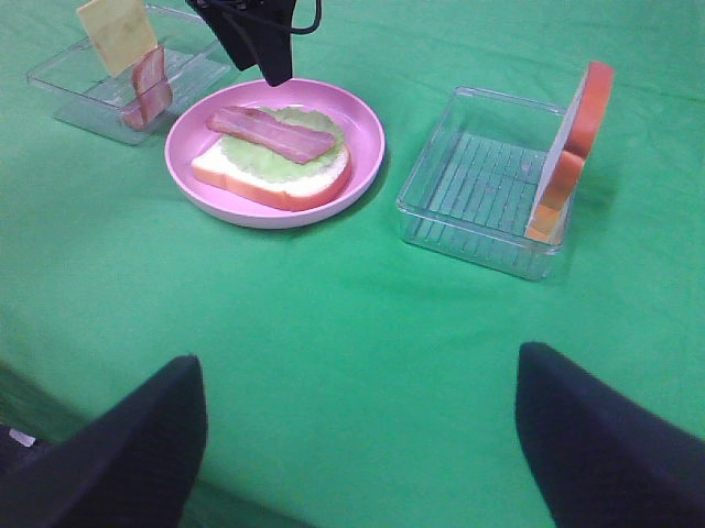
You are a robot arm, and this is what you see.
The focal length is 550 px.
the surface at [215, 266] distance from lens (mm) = 458
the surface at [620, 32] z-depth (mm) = 718
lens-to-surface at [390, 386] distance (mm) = 387
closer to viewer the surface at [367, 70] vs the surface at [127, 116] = surface at [127, 116]
